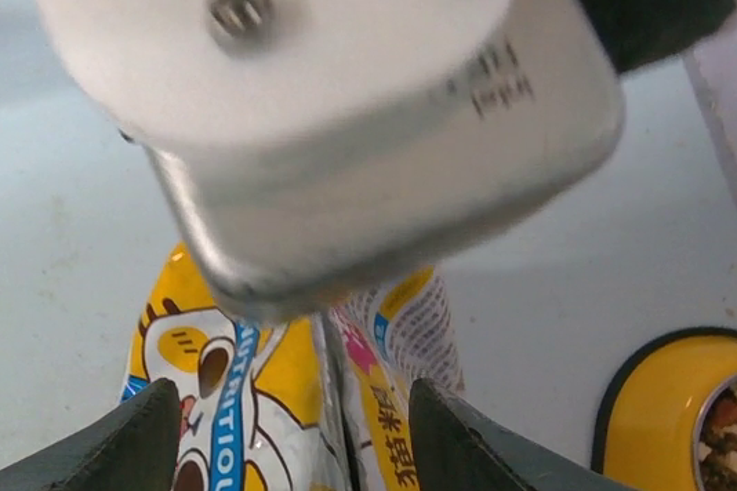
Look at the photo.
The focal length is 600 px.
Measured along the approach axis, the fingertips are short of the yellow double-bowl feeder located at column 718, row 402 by 14.2 cm.
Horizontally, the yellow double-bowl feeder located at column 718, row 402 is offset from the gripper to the right.
